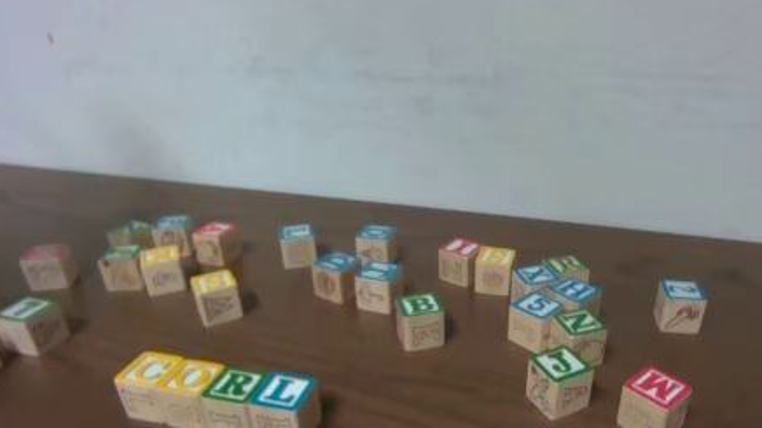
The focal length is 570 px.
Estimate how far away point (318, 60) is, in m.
0.604
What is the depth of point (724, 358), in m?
0.410
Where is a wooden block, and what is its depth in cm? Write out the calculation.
Position in the image: (654, 393)
Edge pixels: (623, 391), (682, 421)
Apparent size = sqrt((682 - 623)**2 + (421 - 391)**2) = 66 px
Real size ~ 3.9 cm
Distance = focal length * real size / apparent size = 570 * 3.9 / 66 = 33.7 cm
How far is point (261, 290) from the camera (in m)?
0.489
